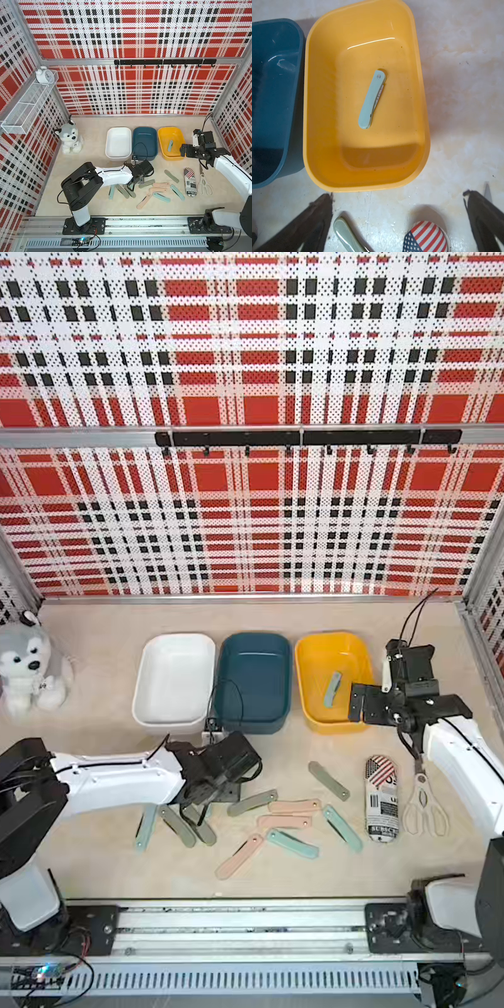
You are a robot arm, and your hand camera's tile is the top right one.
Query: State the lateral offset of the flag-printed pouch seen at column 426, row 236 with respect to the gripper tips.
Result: Something like 3.6 cm right.
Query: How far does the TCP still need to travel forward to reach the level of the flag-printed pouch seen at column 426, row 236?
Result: The flag-printed pouch seen at column 426, row 236: 3.9 cm.
